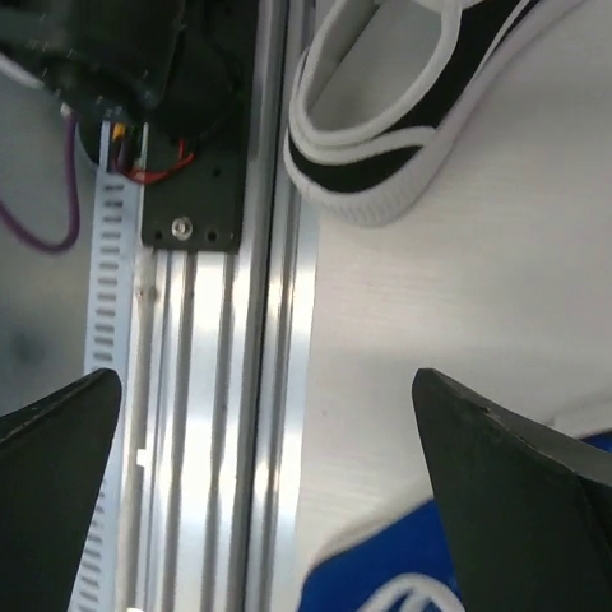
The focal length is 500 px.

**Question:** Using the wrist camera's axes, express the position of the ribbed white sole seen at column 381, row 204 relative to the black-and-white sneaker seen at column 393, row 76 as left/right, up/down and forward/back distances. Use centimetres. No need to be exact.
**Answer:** 1 cm to the left, then 8 cm down, then 3 cm back

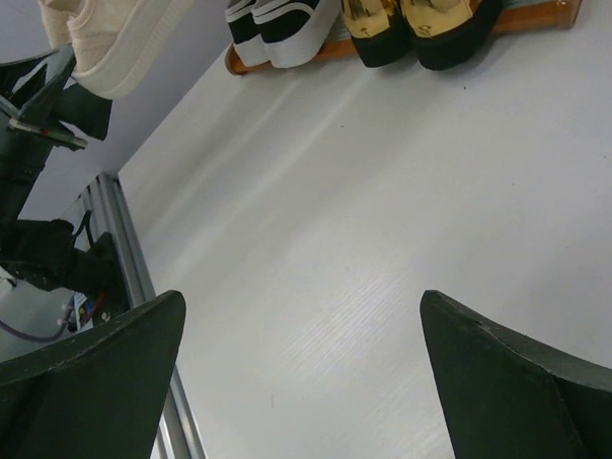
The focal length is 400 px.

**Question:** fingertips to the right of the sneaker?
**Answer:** Yes

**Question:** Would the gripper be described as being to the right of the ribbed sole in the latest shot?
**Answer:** Yes

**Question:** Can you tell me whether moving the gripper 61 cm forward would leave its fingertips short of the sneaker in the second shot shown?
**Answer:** No

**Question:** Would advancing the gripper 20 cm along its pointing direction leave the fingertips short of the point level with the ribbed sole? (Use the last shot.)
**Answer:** Yes

